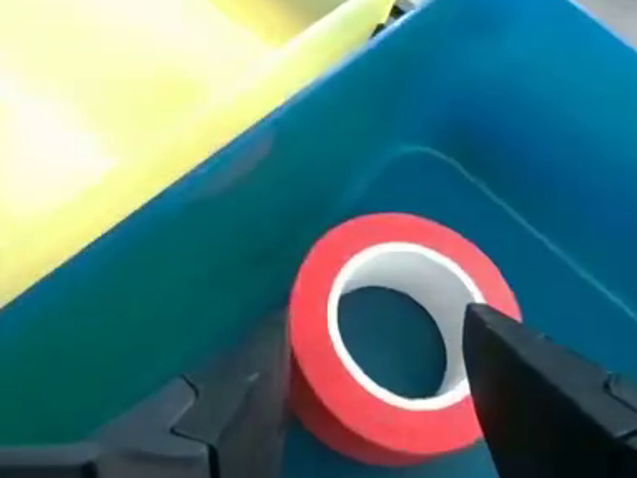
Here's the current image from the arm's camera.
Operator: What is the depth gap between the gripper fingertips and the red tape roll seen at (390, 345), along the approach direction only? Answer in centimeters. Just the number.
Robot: 3.8
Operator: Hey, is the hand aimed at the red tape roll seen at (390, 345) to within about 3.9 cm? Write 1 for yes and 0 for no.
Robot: 1
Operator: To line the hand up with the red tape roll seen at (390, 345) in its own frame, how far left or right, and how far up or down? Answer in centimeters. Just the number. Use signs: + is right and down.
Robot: [0.4, 2.5]
